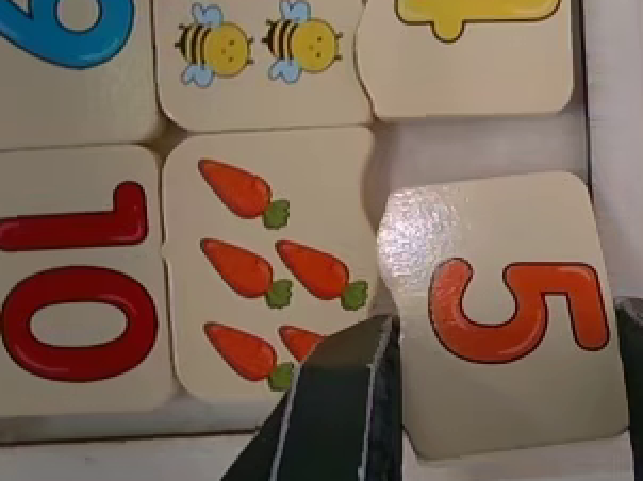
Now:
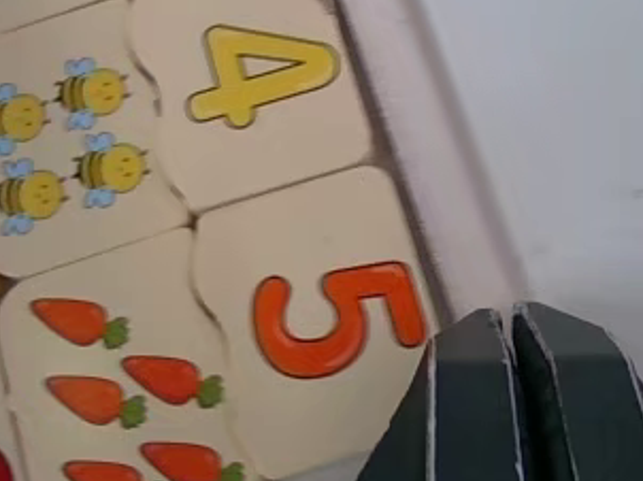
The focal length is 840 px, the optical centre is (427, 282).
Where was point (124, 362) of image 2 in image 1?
[279, 245]
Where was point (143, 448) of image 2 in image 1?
[282, 329]
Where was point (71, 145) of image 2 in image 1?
[266, 5]
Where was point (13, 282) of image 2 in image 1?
[185, 134]
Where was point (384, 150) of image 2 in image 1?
[581, 103]
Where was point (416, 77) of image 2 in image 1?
[630, 31]
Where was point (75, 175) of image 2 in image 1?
[265, 40]
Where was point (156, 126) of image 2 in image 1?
[358, 13]
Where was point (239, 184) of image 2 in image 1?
[429, 99]
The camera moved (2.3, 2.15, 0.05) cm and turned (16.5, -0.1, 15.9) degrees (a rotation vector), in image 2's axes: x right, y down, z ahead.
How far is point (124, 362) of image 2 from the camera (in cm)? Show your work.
Match in image 1: (279, 245)
Lens distortion: small
Corrected for the turn = (279, 245) rotated by (-16.5, 0.1, -15.9) degrees = (305, 532)
Shift in x = 305 - 124 = 181 px
Pixels from centre = 305 - 427 = -122 px
Depth = (focal length * move right - pixels from centre * move ahead) / shift = (840 * 2.3 - (-122) * 0.05) / 181 = (1932 - (-6.1)) / 181 = 1938.1 / 181 = 10.7 cm
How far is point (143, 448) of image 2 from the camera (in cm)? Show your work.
Match in image 1: (282, 329)
Lens distortion: small
Corrected for the turn = (282, 329) rotated by (-16.5, 0.1, -15.9) degrees = (329, 621)
Shift in x = 329 - 143 = 186 px
Pixels from centre = 329 - 427 = -98 px
Depth = (focal length * move right - pixels from centre * move ahead) / shift = (840 * 2.3 - (-98) * 0.05) / 186 = (1932 - (-4.9)) / 186 = 1936.9 / 186 = 10.4 cm
